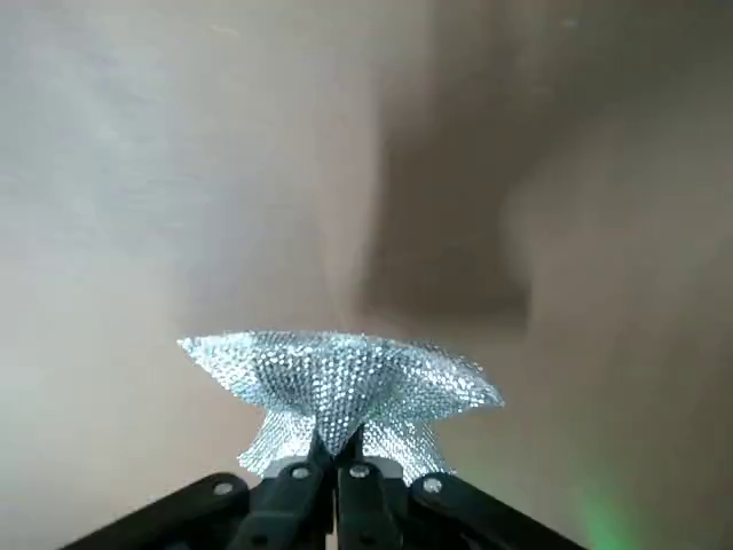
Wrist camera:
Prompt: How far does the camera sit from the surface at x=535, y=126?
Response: 16.4 cm

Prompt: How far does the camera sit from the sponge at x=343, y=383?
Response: 13.0 cm

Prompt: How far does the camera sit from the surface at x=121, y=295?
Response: 20.8 cm

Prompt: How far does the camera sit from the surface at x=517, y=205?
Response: 18.3 cm

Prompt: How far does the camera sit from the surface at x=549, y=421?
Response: 28.0 cm

